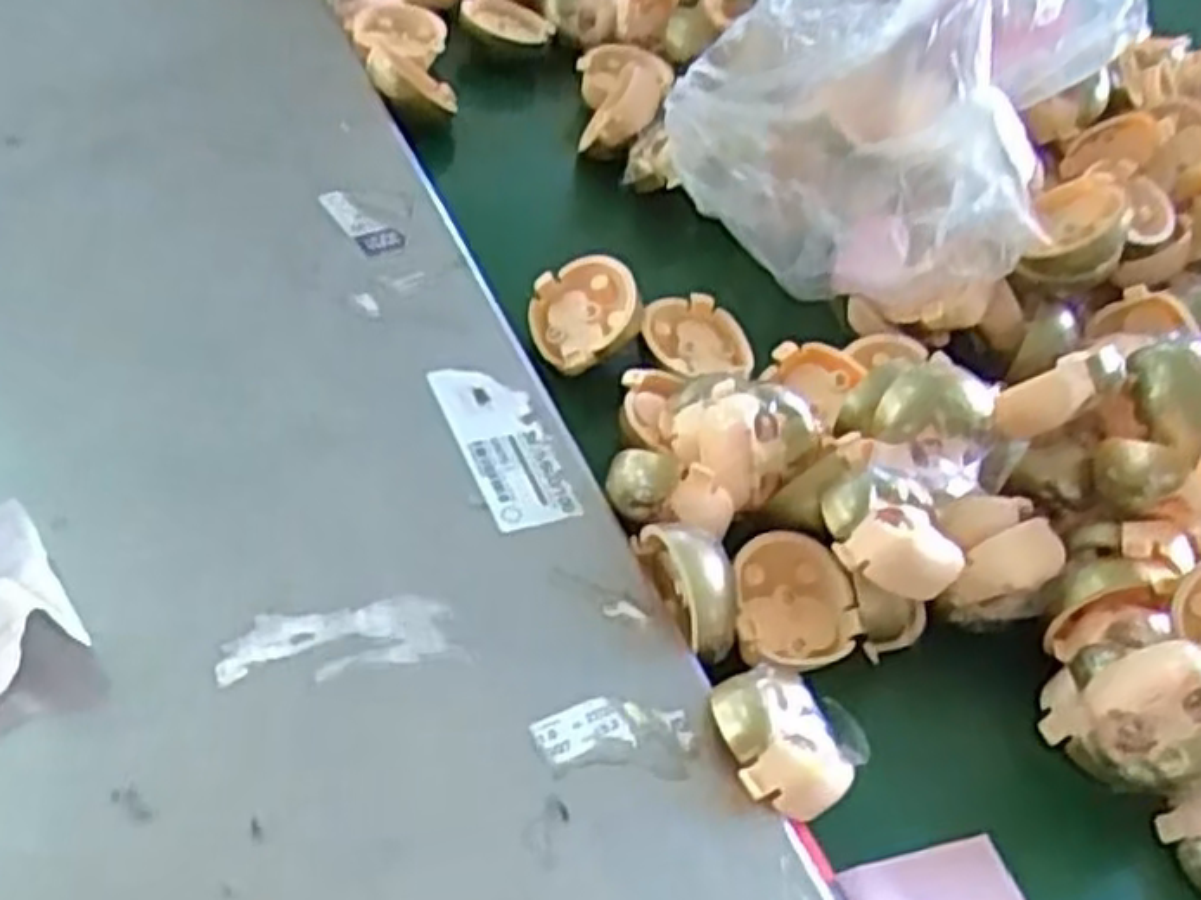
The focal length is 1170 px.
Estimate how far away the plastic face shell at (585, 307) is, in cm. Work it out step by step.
Endpoints: (583, 256), (583, 372)
Real size ~ 4.8 cm
Apparent size = 372 - 256 = 116 px
Distance from the camera = focal length * real size / apparent size = 1170 * 4.8 / 116 = 48.4 cm
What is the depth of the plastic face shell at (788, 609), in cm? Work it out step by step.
Endpoints: (795, 531), (795, 669)
Real size ~ 4.7 cm
Apparent size = 669 - 531 = 138 px
Distance from the camera = focal length * real size / apparent size = 1170 * 4.7 / 138 = 39.8 cm
